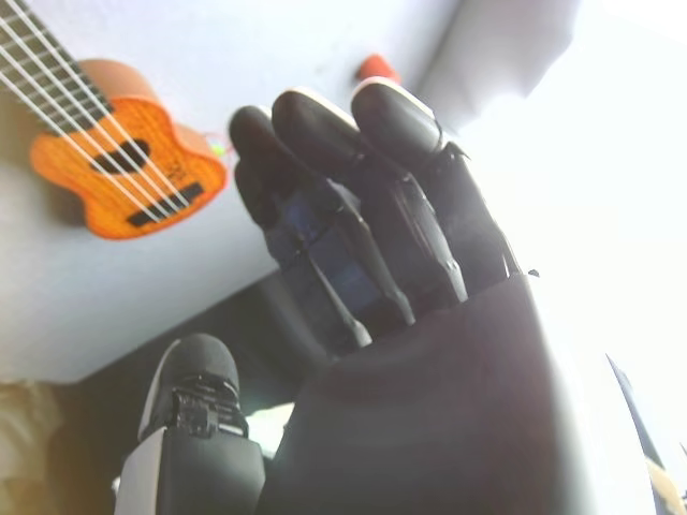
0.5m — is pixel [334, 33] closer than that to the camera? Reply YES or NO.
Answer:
YES.
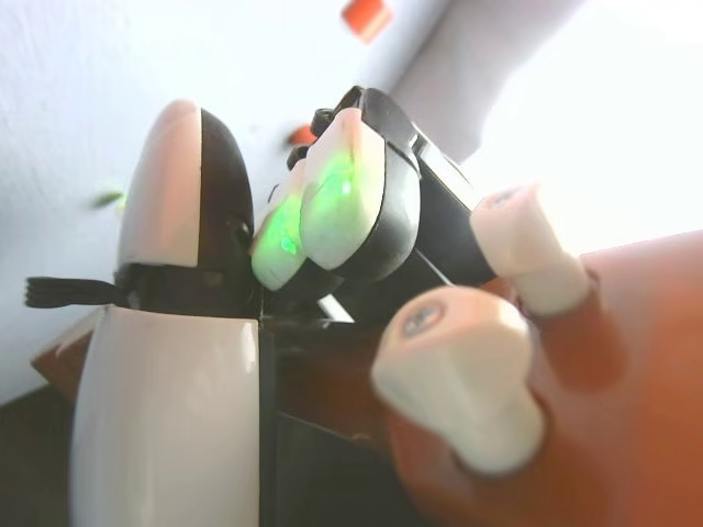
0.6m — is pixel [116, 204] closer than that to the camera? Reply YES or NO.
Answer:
YES.
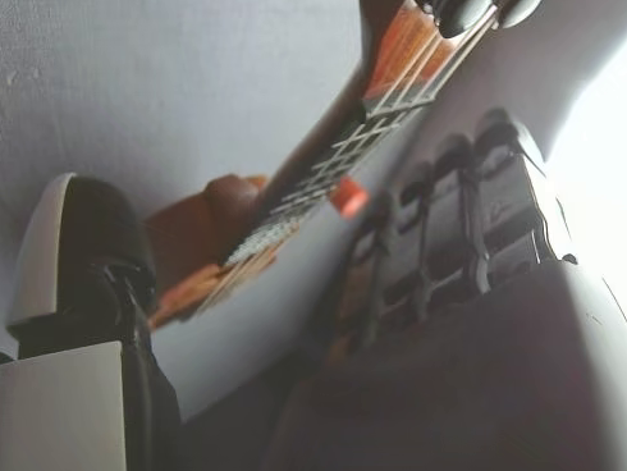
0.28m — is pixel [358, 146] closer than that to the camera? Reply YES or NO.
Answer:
YES.
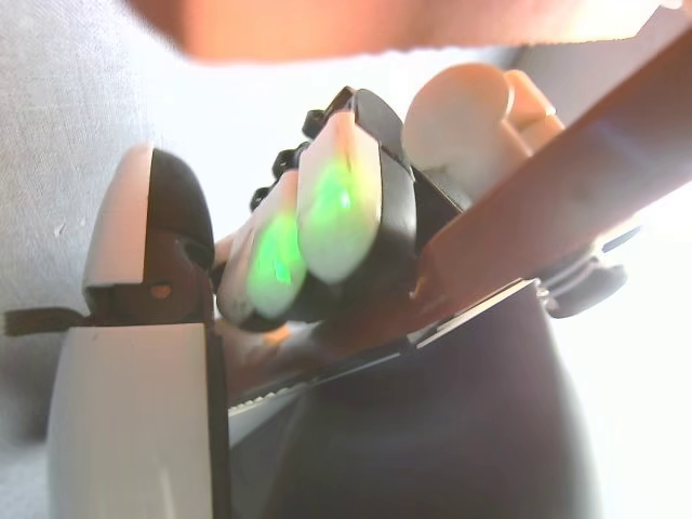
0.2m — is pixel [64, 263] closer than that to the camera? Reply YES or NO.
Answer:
YES.
